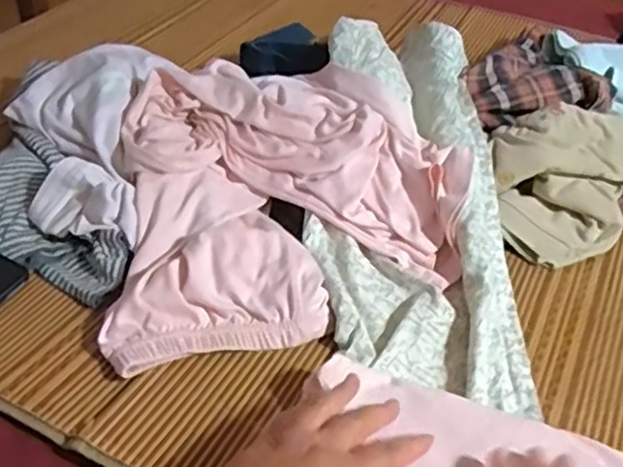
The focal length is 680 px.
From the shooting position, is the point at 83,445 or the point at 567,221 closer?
the point at 83,445

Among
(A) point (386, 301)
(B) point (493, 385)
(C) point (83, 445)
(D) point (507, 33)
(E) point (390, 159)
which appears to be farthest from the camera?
(D) point (507, 33)

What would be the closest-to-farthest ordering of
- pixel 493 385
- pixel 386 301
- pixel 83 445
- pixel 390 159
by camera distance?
pixel 83 445 < pixel 493 385 < pixel 386 301 < pixel 390 159

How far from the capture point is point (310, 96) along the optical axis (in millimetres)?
747

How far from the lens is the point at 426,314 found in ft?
1.966

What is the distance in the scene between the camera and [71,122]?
2.392ft

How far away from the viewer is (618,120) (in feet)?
2.472

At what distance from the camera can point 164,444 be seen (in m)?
0.500

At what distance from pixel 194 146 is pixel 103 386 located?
26.9 cm

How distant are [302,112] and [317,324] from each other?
25.3cm

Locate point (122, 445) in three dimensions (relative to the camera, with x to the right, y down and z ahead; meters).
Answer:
(-0.137, 0.153, 0.492)

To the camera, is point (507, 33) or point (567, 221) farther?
point (507, 33)

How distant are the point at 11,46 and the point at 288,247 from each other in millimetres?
561

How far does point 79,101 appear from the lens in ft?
2.426

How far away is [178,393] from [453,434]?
0.209m

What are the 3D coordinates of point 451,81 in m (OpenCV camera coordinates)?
(0.169, -0.183, 0.823)

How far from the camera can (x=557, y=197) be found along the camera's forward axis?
0.730 metres

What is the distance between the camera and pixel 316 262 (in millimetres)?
624

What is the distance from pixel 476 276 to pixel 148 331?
0.955 feet

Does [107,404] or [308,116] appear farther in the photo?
[308,116]

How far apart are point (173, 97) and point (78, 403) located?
14.37 inches

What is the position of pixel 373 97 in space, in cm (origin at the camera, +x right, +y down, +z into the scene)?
(6.8, -14.9, 74.6)

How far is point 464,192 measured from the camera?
26.88 inches
